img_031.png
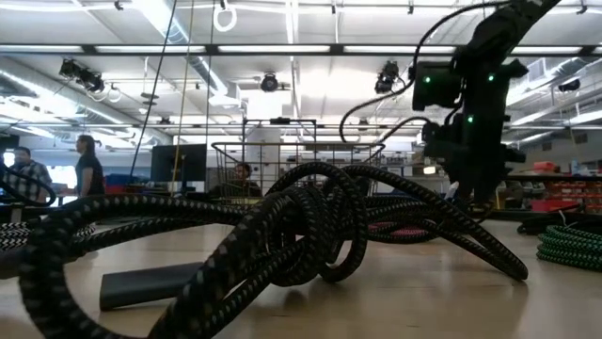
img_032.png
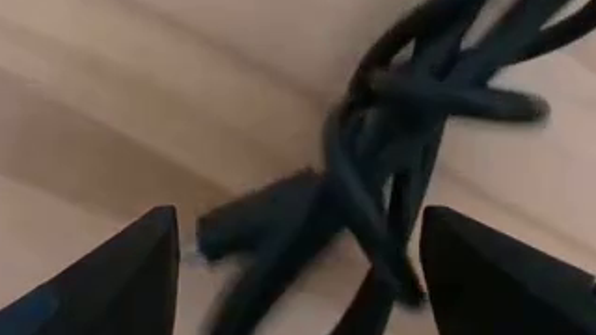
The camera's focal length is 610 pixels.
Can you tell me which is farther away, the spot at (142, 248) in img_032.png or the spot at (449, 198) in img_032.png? the spot at (449, 198) in img_032.png
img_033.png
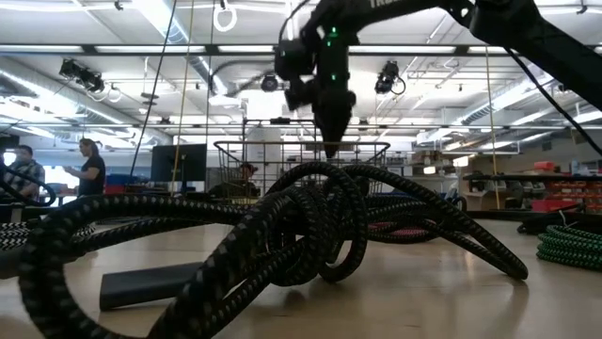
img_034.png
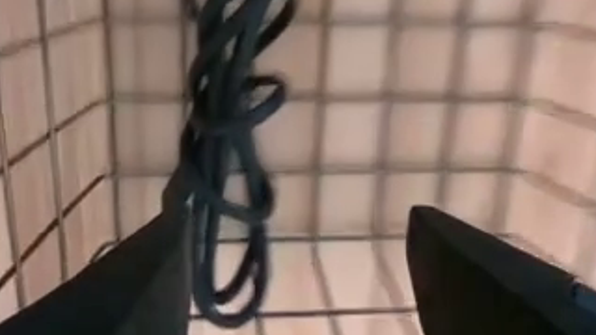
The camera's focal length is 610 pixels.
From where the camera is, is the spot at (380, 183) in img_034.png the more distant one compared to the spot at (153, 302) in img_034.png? yes
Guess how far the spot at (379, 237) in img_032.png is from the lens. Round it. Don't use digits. five inches
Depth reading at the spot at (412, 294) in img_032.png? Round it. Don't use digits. five inches
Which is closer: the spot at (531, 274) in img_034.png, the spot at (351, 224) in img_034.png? the spot at (531, 274) in img_034.png
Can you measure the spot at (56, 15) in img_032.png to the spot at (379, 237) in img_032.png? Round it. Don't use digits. three inches
